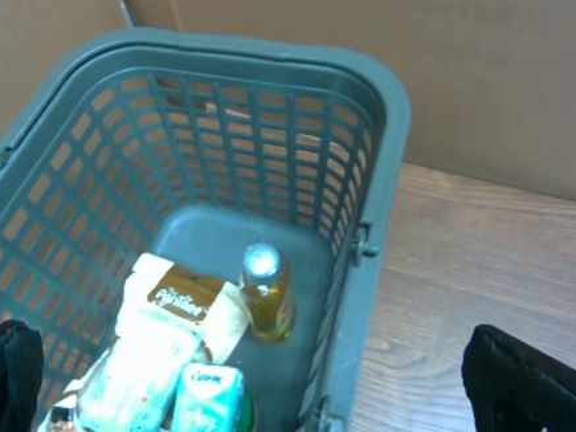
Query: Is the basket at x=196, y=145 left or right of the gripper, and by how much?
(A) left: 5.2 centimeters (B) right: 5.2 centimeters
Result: A
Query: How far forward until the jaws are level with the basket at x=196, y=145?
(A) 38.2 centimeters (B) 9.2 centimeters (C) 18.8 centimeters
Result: A
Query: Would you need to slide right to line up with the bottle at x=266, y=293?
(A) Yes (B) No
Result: A
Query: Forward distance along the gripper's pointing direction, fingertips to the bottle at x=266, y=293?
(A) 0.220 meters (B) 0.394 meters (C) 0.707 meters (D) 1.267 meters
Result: A
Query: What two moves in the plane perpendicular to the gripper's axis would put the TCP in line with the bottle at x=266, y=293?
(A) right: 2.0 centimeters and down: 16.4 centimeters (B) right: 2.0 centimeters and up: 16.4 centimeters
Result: A
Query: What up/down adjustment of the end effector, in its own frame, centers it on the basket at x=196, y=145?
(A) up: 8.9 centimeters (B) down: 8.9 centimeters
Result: B
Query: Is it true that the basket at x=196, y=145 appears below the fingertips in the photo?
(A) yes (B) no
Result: B
